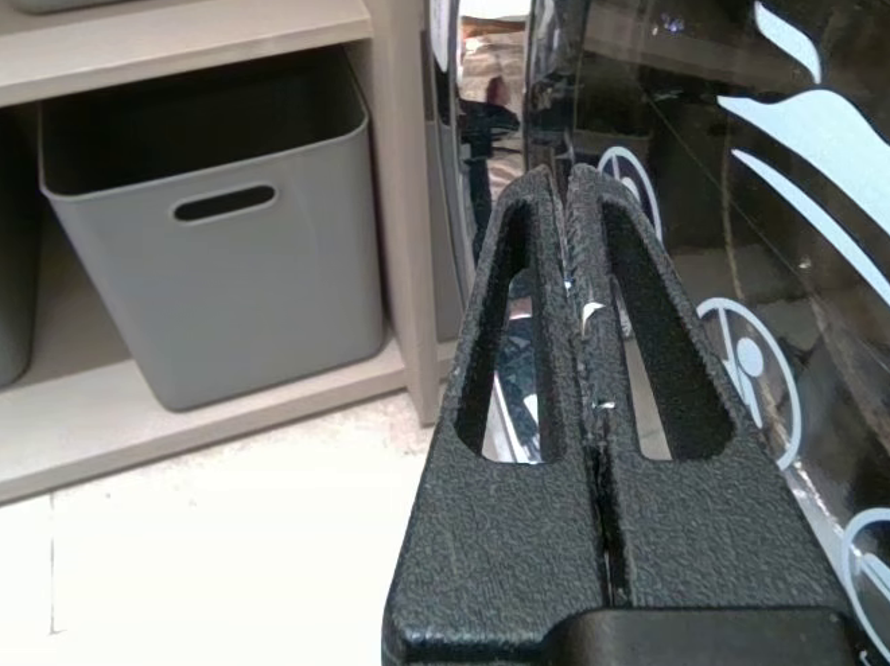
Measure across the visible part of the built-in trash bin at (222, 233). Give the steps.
True size ≈ 24.1 cm
Edges: (82, 261), (370, 205)
Size in pixels = √((370 − 82)² + (261 − 205)²) = 293 px
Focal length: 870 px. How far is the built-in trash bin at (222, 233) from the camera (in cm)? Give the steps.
Depth = focal length × true size ÷ size in pixels = 870 × 24.1 ÷ 293 = 71.6 cm
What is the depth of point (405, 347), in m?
0.869
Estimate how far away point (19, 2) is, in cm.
62.1
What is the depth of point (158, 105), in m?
0.936
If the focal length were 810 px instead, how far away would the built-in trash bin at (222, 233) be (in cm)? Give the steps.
Depth = focal length × true size ÷ size in pixels = 810 × 24.1 ÷ 293 = 66.6 cm
